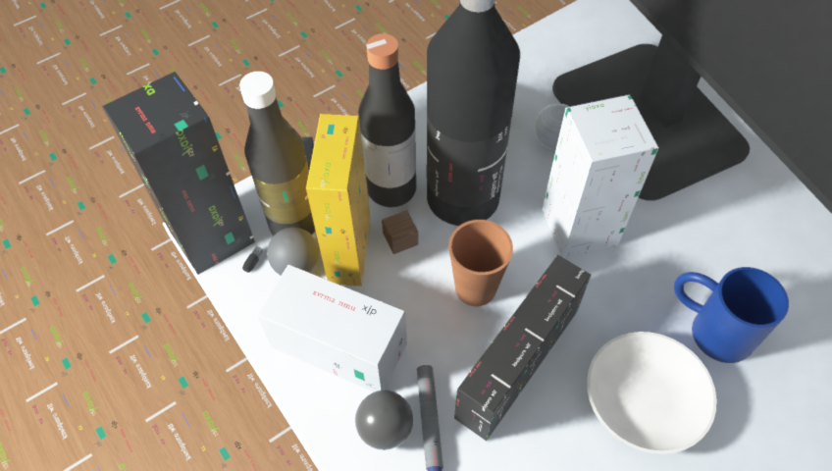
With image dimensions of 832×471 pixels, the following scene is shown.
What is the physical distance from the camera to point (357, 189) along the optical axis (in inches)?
29.82

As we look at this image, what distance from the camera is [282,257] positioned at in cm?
80.7

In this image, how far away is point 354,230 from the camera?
754 millimetres

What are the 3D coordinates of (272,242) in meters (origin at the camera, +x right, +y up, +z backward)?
(-0.155, -0.008, -0.818)

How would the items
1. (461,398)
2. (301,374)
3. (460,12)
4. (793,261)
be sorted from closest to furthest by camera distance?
(460,12), (461,398), (301,374), (793,261)

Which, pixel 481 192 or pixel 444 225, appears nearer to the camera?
pixel 481 192

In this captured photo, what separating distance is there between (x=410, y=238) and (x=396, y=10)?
142.2 cm

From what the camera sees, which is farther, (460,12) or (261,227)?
(261,227)

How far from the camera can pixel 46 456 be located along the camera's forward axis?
1.468 metres

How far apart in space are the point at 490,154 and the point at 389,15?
1.444 meters

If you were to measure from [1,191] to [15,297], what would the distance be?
30.6cm

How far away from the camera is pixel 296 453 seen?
146.6cm

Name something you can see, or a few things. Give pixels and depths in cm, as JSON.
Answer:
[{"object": "mug", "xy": [745, 301], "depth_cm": 79.6}, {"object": "bottle", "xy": [276, 158], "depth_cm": 75.0}]

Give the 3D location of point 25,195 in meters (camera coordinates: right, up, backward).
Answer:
(-0.929, 0.094, -1.798)

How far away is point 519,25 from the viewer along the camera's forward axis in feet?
6.843

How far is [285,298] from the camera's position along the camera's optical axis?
29.39 inches

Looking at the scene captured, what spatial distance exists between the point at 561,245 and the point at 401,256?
181 mm

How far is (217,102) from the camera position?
194.7 cm
